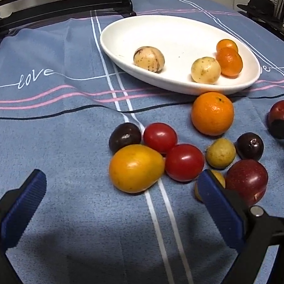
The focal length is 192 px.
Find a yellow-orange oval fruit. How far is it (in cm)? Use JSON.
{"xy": [136, 168], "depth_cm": 12.7}
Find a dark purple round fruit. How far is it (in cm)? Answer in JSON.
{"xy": [124, 137], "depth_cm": 15.9}
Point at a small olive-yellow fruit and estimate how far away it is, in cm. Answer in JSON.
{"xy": [220, 153], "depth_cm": 14.5}
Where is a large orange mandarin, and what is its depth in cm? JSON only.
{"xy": [212, 113], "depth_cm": 16.4}
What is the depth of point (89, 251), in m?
0.110
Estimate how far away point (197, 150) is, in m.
0.144
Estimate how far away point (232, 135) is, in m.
0.181
